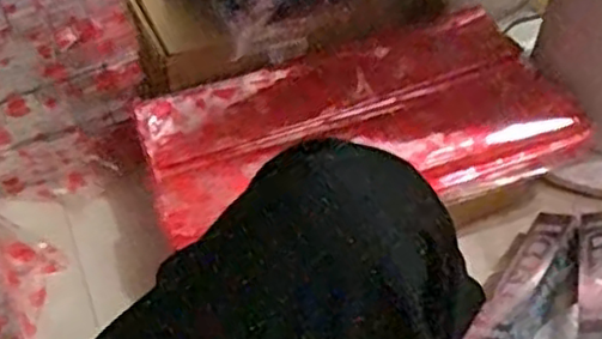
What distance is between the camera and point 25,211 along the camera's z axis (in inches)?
39.57

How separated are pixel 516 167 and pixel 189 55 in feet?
1.313

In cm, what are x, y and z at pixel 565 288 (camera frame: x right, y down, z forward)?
(28.2, 12.7, 89.2)

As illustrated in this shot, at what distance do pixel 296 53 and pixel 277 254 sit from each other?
0.564 m

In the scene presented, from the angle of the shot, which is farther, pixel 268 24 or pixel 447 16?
pixel 447 16

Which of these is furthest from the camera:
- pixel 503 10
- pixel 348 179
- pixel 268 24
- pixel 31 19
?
pixel 503 10

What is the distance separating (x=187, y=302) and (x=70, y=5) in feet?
1.533

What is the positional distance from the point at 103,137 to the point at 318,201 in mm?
582

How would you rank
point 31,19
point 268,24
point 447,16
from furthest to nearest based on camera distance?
point 447,16 → point 268,24 → point 31,19

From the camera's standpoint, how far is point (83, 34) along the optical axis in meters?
0.866

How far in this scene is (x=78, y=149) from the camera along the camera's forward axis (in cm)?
98.5

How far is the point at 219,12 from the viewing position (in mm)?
936

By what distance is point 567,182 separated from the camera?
1.003 m

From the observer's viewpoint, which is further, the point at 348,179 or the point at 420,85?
the point at 420,85

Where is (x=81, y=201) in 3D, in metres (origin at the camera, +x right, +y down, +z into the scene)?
(-0.284, 0.042, 1.004)

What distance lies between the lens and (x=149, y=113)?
3.146 ft

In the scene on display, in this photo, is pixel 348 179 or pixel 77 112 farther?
pixel 77 112

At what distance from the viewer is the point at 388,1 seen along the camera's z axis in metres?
1.003

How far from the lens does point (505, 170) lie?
904 millimetres

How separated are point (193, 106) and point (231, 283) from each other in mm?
524

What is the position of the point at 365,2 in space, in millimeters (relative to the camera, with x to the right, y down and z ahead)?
(79, -207, 986)

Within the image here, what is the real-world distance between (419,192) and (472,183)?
45.0 centimetres

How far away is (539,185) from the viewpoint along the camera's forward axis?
1006 millimetres
